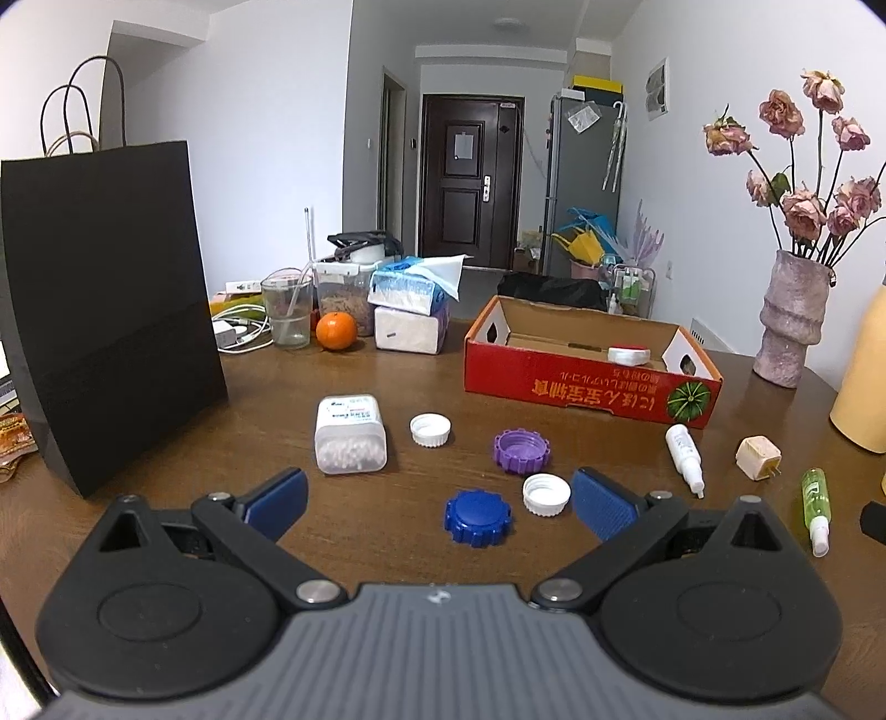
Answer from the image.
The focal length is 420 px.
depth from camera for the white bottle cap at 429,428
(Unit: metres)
0.427 m.
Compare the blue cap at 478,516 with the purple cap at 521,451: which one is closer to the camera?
The blue cap.
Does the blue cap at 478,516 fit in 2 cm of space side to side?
Nope.
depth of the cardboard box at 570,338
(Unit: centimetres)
68.3 cm.
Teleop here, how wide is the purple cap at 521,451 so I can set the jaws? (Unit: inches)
2.2 in.
